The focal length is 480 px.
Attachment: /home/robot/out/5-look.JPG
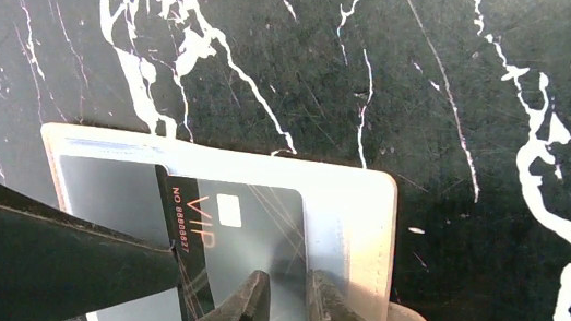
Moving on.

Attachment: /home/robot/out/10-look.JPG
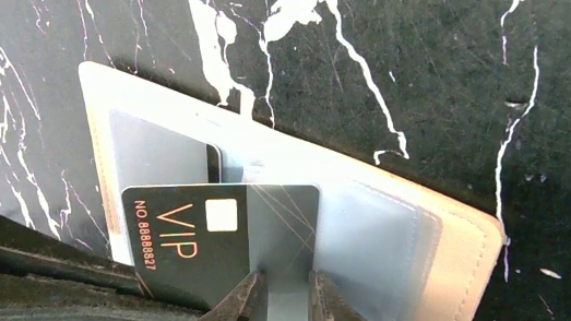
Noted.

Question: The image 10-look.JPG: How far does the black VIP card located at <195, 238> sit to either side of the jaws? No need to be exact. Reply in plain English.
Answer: Roughly 3 centimetres left for the black VIP card located at <195, 238>.

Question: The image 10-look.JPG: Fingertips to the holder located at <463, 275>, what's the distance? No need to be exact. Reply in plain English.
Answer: About 6 centimetres.

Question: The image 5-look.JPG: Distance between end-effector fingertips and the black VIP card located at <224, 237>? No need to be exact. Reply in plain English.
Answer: The black VIP card located at <224, 237> is 3 centimetres away.

